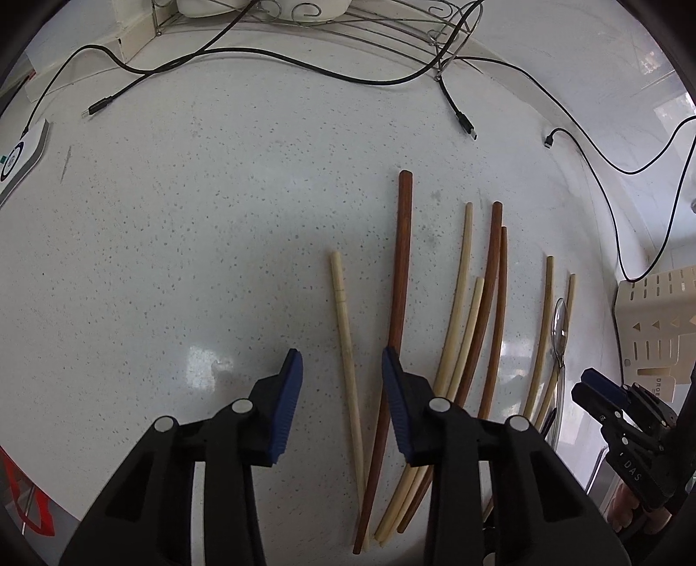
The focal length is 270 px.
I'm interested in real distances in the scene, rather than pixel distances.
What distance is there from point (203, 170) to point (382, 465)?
202 mm

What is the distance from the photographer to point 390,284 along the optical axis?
0.147 meters

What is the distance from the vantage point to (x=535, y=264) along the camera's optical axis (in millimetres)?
185

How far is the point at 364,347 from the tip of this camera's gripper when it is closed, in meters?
0.015

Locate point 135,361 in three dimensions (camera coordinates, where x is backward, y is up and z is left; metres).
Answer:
(-0.107, -0.037, 0.111)

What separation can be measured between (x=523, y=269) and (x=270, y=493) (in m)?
0.236

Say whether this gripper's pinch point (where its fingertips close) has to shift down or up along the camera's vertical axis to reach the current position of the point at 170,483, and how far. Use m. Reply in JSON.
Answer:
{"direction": "down", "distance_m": 0.016}

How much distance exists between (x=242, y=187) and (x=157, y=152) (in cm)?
7.0

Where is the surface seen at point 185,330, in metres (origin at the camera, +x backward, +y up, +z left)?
(-0.117, -0.020, 0.080)

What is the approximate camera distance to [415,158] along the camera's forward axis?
16.5cm

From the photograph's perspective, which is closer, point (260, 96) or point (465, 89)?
point (260, 96)

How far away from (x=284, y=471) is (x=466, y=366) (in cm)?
12.5

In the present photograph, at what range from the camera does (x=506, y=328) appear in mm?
167

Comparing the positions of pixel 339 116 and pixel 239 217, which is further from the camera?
pixel 339 116

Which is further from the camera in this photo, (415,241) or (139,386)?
(415,241)

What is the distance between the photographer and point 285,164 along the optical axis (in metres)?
0.141

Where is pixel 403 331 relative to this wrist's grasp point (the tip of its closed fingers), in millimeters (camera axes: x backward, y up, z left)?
(-15, 12, -33)

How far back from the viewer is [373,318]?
14.2cm

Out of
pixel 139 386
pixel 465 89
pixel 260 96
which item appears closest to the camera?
pixel 139 386

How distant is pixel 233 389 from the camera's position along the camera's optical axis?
0.120 meters

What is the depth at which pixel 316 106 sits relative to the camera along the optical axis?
0.500 feet

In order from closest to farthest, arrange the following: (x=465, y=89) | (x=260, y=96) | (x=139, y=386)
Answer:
(x=139, y=386), (x=260, y=96), (x=465, y=89)

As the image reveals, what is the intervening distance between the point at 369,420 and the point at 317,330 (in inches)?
2.29

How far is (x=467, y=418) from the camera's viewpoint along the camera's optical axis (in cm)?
7.1

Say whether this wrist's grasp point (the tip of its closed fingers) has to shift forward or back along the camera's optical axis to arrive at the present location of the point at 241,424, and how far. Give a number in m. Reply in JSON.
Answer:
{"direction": "back", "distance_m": 0.060}

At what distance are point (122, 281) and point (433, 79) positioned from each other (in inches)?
11.85

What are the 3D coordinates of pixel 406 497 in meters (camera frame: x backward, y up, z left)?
(-0.131, -0.132, -0.040)
